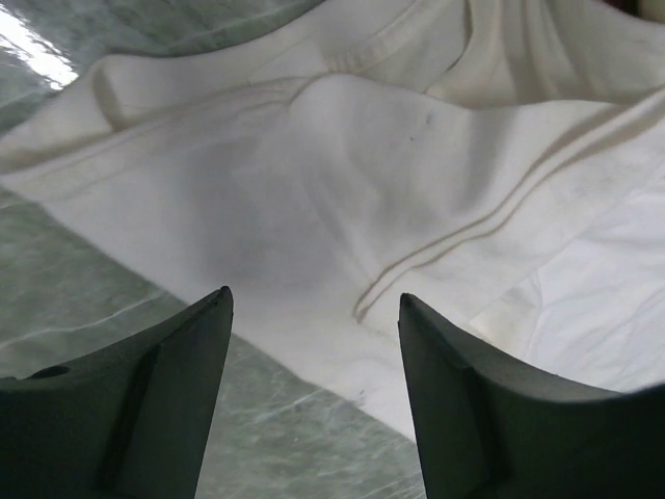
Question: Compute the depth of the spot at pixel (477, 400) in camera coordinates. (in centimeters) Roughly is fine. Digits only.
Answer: 7

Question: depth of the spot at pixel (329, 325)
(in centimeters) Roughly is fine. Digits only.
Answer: 25

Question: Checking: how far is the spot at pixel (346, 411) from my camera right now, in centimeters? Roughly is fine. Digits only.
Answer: 32

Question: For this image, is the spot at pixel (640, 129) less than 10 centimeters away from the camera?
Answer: no

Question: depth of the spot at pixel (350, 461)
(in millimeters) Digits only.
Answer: 365

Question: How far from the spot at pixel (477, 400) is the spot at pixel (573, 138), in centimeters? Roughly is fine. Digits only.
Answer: 14

